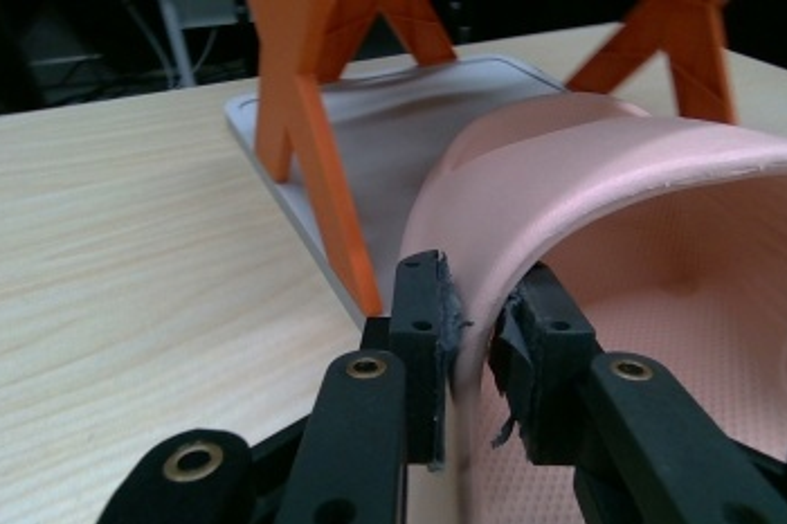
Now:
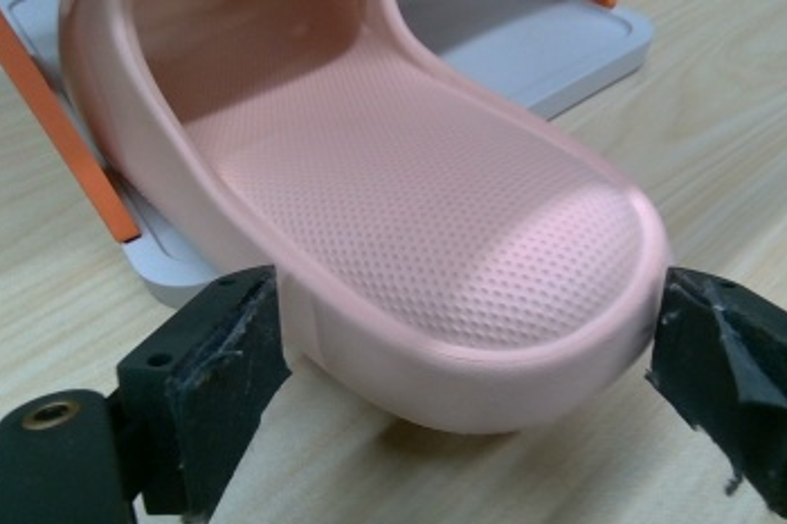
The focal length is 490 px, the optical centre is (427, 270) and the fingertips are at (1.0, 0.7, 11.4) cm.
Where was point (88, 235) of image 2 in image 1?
[322, 305]
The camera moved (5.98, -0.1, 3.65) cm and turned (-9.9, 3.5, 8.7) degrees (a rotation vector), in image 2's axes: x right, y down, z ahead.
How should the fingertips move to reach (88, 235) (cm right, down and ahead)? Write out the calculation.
Same point in image 1: (322, 305)
Lens distortion: small
With the camera's turn undone = (322, 305) rotated by (9.9, -3.5, -8.7) degrees = (290, 238)
Parallax in x = 290 − 88 = 202 px
Pixels from centre = 290 − 427 = -137 px
Depth = (focal length × move right − pixels from centre × move ahead) / parallax = (490 × 5.98 − (-137) × 3.65) / 202 = (2930.2 − (-500.05)) / 202 = 3430.25 / 202 = 17.0 cm
Right of the camera = (x − centre x) × depth / focal length = (88 − 427) × 17.0 / 490 = -11.8 cm
Down from the camera = (y − centre y) × depth / focal length = (235 − 270) × 17.0 / 490 = -1.2 cm
Offset = (right, down, depth) − fingertips = (-11.8, -1.2, 17.0) − (1.0, 0.7, 11.4) = (-12.8, -1.9, 5.6) cm
Would the fingertips close on that exact spot? no
